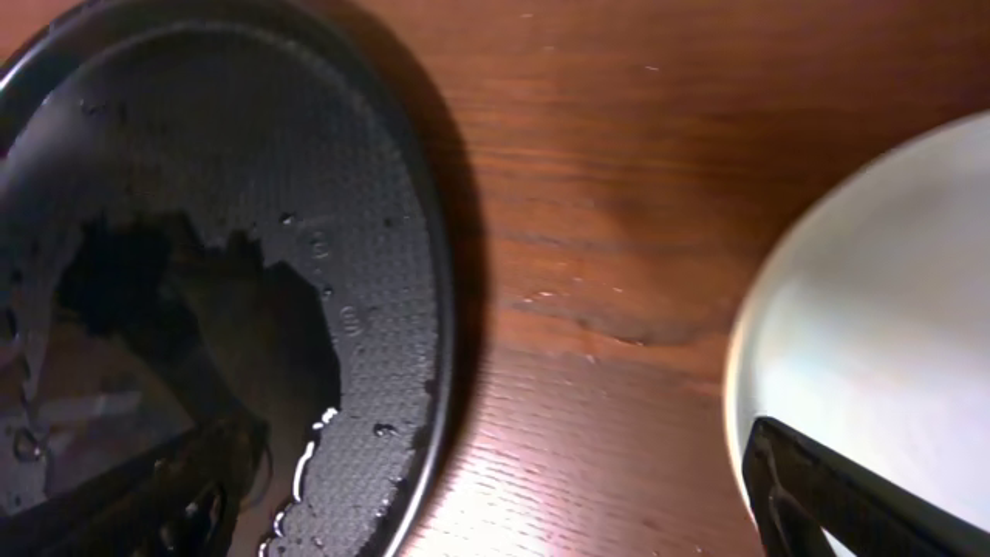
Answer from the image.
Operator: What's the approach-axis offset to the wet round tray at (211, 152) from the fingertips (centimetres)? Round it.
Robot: 20 cm
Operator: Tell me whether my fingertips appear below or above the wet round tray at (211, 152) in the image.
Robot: below
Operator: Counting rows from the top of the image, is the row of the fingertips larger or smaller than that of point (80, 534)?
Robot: smaller
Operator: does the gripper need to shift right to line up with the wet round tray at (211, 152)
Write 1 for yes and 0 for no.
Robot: 0
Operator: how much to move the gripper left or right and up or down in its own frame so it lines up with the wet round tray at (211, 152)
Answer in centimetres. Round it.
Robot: left by 15 cm and up by 2 cm
